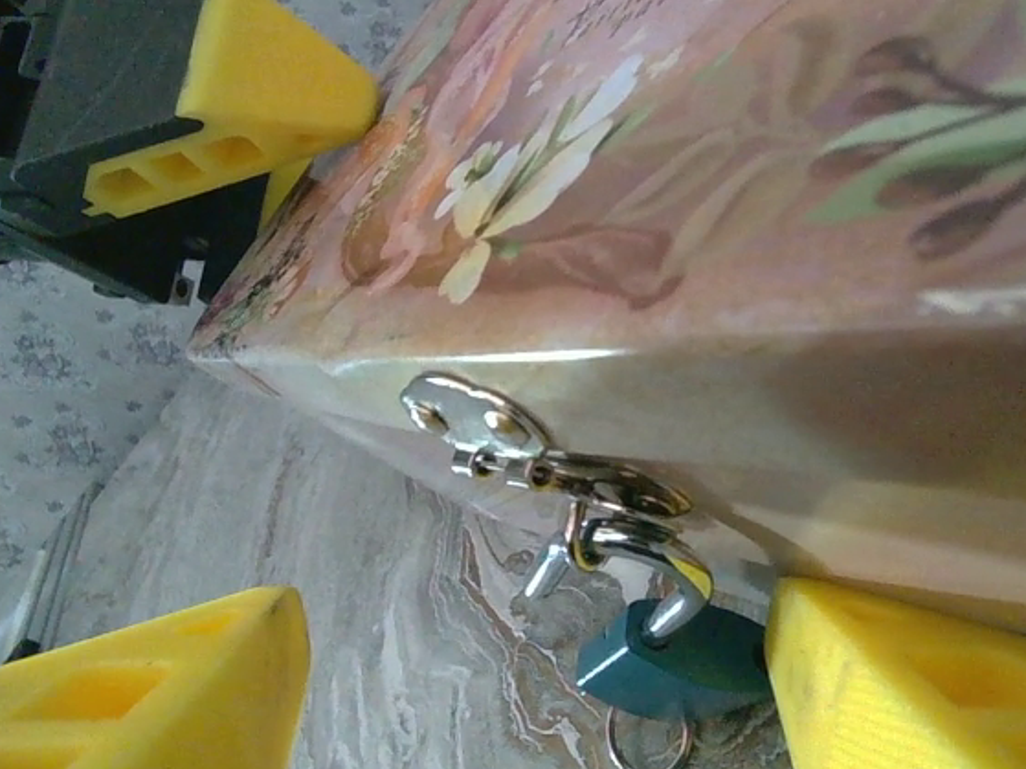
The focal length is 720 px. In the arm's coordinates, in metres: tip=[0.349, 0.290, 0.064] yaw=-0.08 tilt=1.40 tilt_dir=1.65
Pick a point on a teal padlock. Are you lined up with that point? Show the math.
Teal padlock: at (674, 654)
Spot straight below the gripper: (642, 679)
Gap right in the image ≈ 0.006 m
Gap up in the image ≈ 0.002 m
Image right, in the arm's axes = (cos(yaw), sin(yaw)) = (cos(-0.08), sin(-0.08)) = (0.997, -0.080)
Image up, in the arm's axes = (-sin(yaw), cos(yaw)) = (0.080, 0.997)
Move = gap right * image right + gap up * image up = 0.006 * (0.997, -0.080) + 0.002 * (0.080, 0.997) = (0.006, 0.002) m
Goal = tip + move = (0.349, 0.290) + (0.006, 0.002) = (0.355, 0.292) m
Distance to move = sqrt(0.006^2 + 0.002^2) = 0.006 m
Lined up (within 0.02 m)? 0.006 < 0.02, so yes
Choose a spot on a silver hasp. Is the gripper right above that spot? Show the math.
Silver hasp: at (490, 428)
Spot straight below the gripper: (642, 679)
Gap right in the image ≈ 0.019 m (as if seen from straight overhead; perspective puts the point's pixel left of the landing spot)
Gap up in the image ≈ 0.001 m
Image right, in the arm's axes = (cos(yaw), sin(yaw)) = (cos(-0.08), sin(-0.08)) = (0.997, -0.080)
Image up, in the arm's axes = (-sin(yaw), cos(yaw)) = (0.080, 0.997)
Move = gap right * image right + gap up * image up = 0.019 * (0.997, -0.080) + 0.001 * (0.080, 0.997) = (0.019, -0.001) m
Goal = tip + move = (0.349, 0.290) + (0.019, -0.001) = (0.368, 0.289) m
Distance to move = sqrt(0.019^2 + (-0.001)^2) = 0.019 m
Lined up (within 0.02 m)? 0.019 < 0.02, so yes
